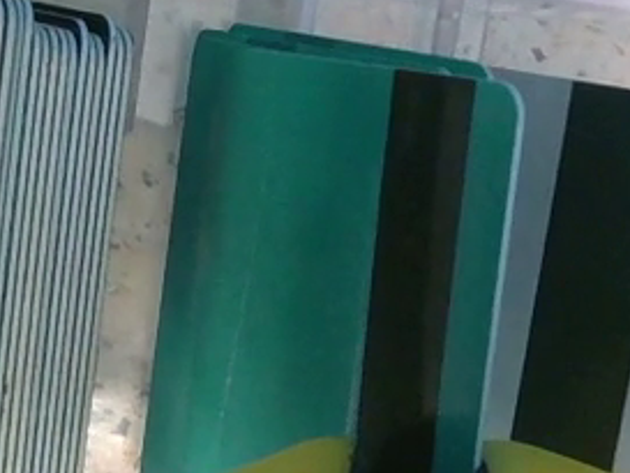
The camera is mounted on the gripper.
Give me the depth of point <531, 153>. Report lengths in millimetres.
The depth is 99 mm.
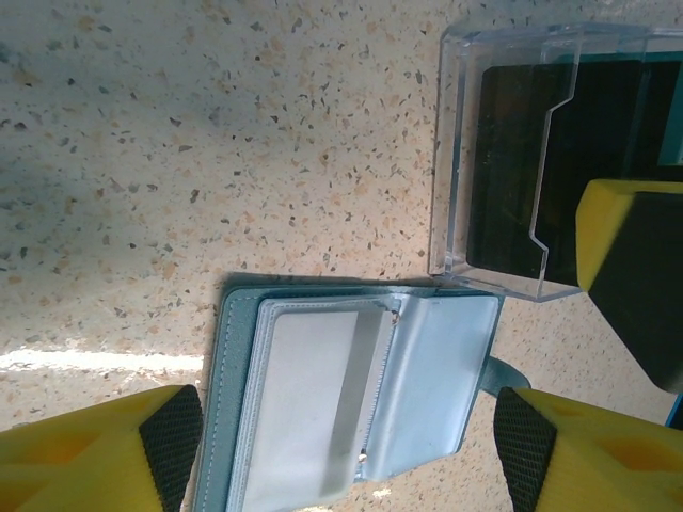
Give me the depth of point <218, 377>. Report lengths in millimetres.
The depth is 143 mm.
